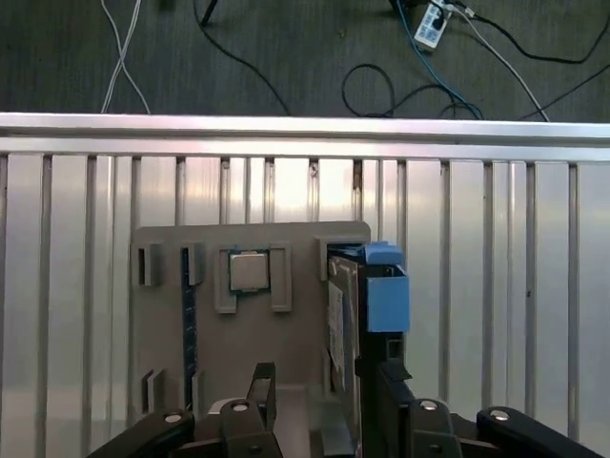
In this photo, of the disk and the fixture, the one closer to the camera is the disk.
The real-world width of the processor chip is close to 0.032 m.
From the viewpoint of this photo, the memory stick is 0.308 m away.
